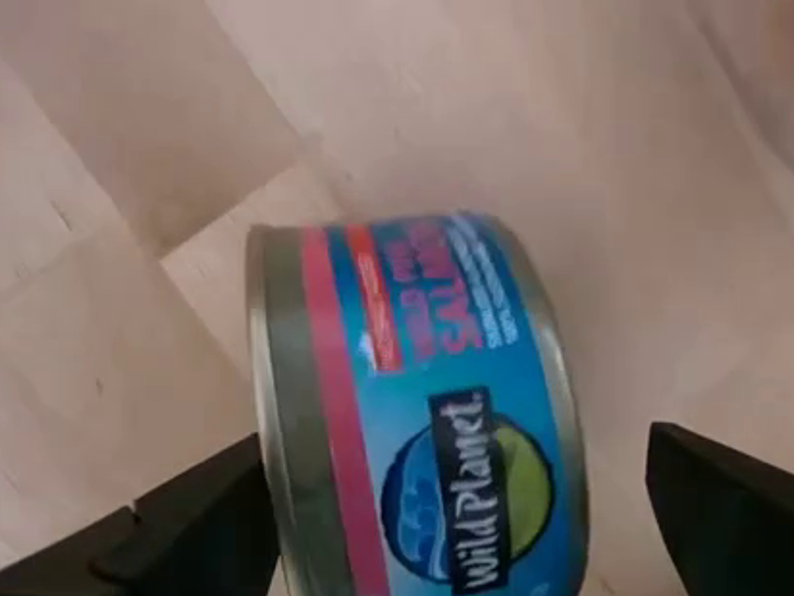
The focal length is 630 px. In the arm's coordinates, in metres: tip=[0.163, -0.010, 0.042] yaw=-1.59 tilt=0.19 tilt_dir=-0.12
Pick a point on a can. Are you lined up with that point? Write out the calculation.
Can: at (415, 436)
Where the gripper would land: (477, 450)
Gap right in the picture ≈ -0.012 m
Gap up in the picture ≈ 0.011 m
Picture right, in the arm's axes = (cos(yaw), sin(yaw)) = (cos(-1.59), sin(-1.59)) = (-0.019, -1.000)
Picture up, in the arm's axes = (-sin(yaw), cos(yaw)) = (1.000, -0.019)
Move = gap right × picture right + gap up × picture up = -0.012 × (-0.019, -1.000) + 0.011 × (1.000, -0.019) = (0.011, 0.012) m
Goal = tip + move = (0.163, -0.010) + (0.011, 0.012) = (0.174, 0.002) m
Length of the move = √(0.011² + 0.012²) = 0.016 m
Lined up (within 0.02 m)? 0.016 < 0.02, so yes
